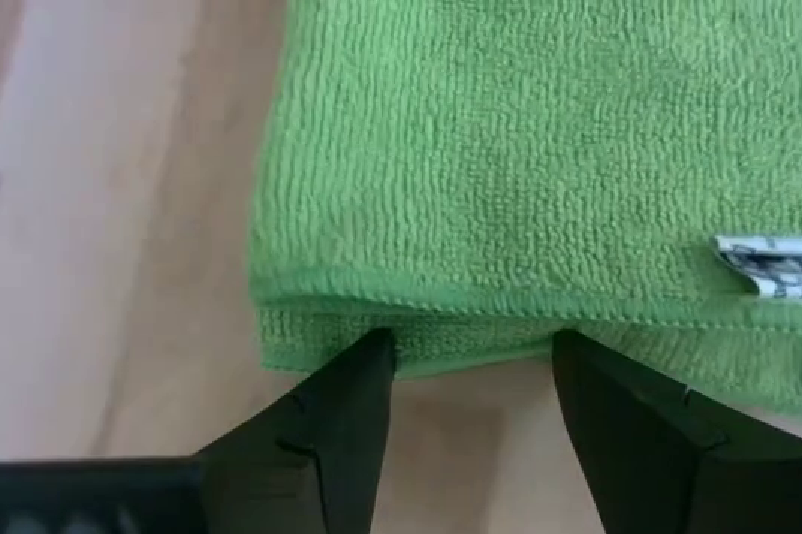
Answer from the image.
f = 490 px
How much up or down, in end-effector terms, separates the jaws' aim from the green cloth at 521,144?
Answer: Up by 4.4 centimetres
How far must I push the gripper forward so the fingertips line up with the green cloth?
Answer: 0.9 centimetres
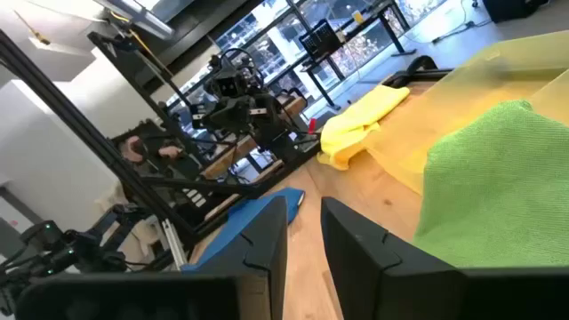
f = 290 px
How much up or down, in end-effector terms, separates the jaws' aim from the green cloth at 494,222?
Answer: Down by 9.6 centimetres
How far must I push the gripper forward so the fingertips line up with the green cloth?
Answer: 13.9 centimetres
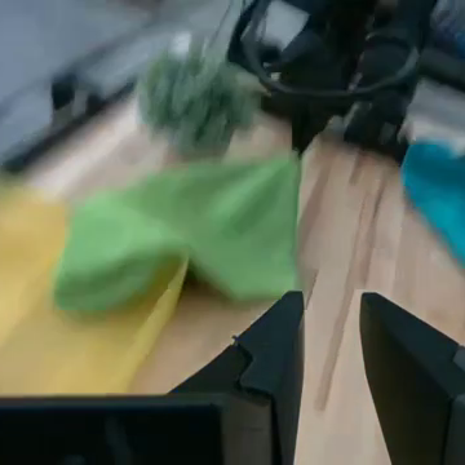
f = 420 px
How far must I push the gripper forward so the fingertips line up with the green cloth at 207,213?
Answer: 29.2 centimetres
